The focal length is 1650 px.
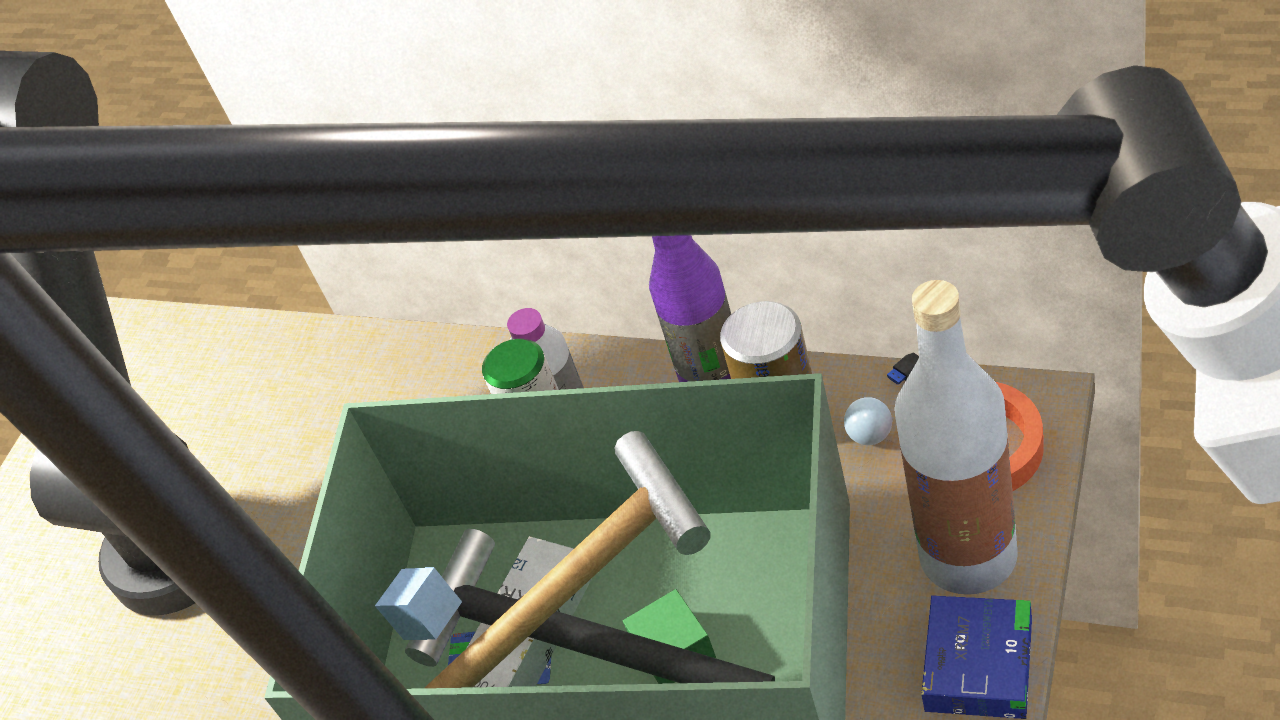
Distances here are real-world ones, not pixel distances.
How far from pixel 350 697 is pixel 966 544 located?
547 millimetres

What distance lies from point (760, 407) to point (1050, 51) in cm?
50.0

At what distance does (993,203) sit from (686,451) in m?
0.672

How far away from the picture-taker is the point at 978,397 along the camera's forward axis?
111.7 centimetres

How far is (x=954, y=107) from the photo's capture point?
1.592 m

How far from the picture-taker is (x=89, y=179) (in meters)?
0.576

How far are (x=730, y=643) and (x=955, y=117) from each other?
699 millimetres

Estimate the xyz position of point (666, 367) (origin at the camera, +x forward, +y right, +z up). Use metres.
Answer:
(1.482, 0.024, -0.007)

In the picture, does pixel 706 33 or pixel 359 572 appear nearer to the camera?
pixel 359 572

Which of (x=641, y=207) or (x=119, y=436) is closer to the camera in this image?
(x=641, y=207)

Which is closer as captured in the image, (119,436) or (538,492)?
(119,436)

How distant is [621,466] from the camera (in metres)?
1.325

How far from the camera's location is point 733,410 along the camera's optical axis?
1.254m

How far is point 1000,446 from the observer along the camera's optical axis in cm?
115.1

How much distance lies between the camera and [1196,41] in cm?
292.9

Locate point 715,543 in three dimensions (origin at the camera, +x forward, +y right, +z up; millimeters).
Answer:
(1344, 62, -150)

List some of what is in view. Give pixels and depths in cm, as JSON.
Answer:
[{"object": "bottle", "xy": [955, 453], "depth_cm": 113.0}, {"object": "hammer", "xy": [569, 629], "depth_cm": 124.2}]

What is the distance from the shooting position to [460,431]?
4.298 feet
